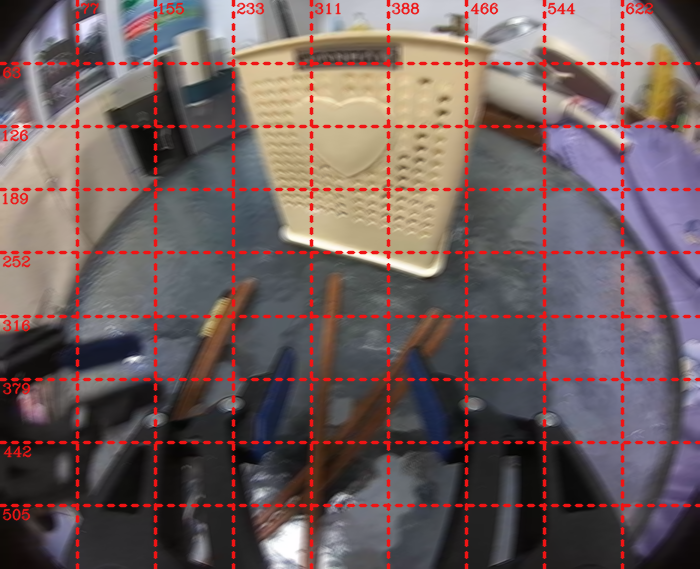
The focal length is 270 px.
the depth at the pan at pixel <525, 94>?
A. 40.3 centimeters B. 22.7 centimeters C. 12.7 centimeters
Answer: A
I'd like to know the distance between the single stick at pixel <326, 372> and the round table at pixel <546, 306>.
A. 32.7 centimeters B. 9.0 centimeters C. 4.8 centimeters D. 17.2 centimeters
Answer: D
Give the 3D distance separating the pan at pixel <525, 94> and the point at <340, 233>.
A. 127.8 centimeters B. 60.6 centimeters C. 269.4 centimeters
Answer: B
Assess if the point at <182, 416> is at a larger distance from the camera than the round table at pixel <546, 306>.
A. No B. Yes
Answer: A
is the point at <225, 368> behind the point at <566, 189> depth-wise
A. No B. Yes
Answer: A
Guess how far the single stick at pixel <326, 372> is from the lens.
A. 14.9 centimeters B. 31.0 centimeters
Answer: A
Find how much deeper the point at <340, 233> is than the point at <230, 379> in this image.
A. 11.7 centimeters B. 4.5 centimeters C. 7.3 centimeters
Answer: B
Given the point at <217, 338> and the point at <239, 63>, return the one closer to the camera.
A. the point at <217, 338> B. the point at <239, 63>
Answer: B
